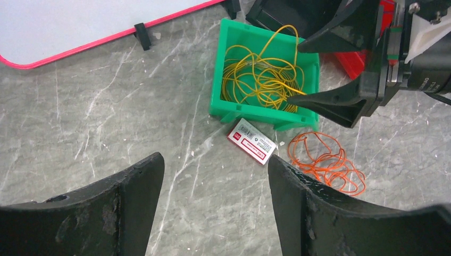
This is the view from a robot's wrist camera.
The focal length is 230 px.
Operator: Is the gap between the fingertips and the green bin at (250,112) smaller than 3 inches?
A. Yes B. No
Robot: B. No
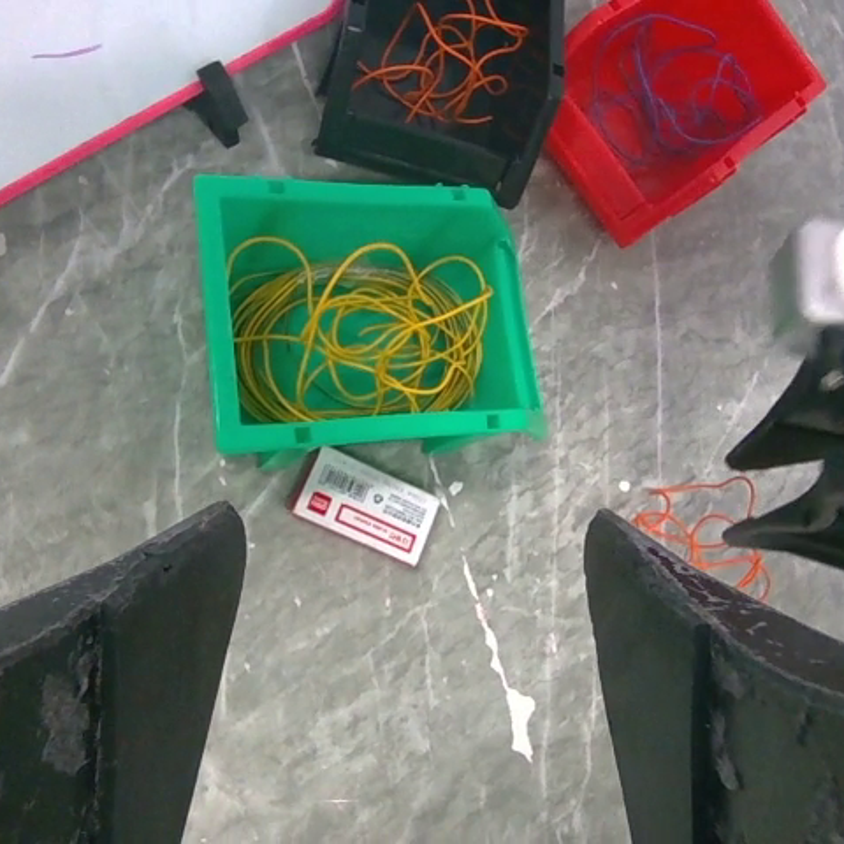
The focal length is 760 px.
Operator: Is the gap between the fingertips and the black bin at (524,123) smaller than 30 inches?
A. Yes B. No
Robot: A. Yes
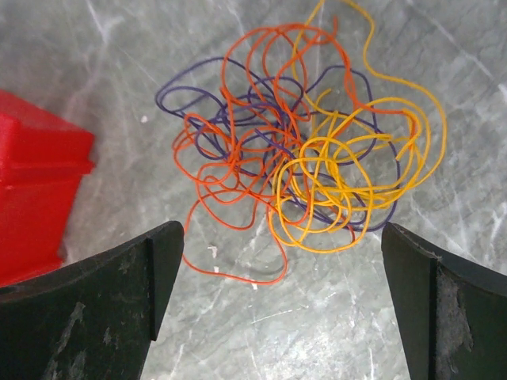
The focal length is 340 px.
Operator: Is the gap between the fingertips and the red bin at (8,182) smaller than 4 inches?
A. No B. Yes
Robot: A. No
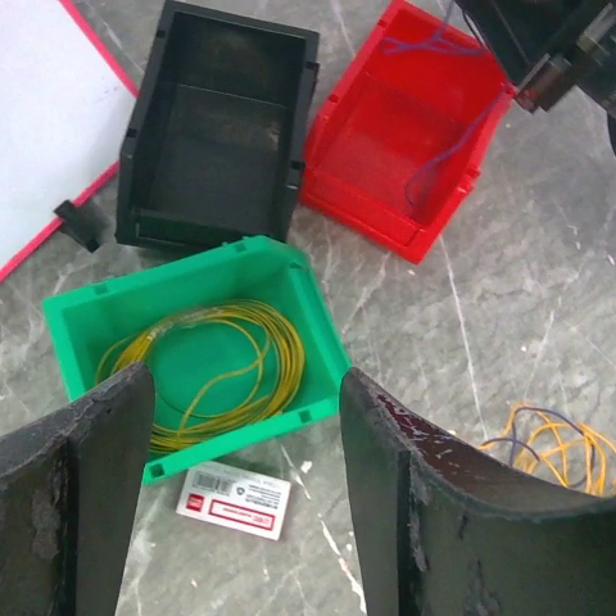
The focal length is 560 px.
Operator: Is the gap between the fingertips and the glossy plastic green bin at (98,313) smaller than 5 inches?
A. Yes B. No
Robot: B. No
